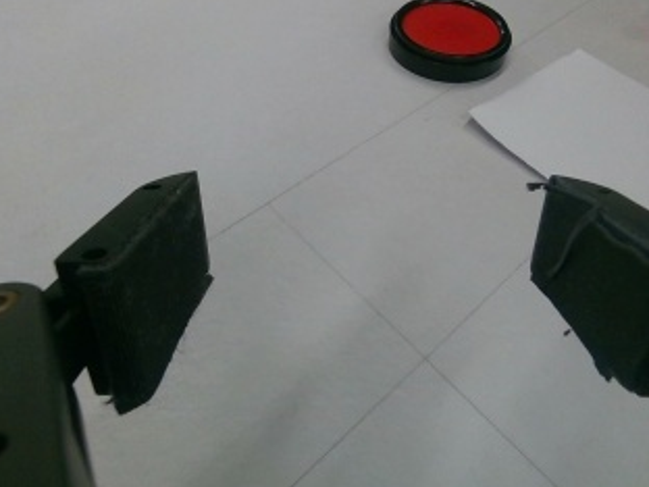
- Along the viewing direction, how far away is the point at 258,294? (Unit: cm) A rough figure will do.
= 17
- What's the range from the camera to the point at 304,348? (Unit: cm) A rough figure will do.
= 16
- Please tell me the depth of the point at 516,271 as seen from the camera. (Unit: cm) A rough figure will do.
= 18
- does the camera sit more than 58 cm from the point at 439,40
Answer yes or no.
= No.
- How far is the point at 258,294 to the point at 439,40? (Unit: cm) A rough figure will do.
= 18
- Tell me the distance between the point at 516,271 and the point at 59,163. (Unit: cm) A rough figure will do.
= 21
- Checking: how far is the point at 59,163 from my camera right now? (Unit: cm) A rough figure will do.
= 21
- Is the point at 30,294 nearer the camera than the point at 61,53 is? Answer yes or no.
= Yes.
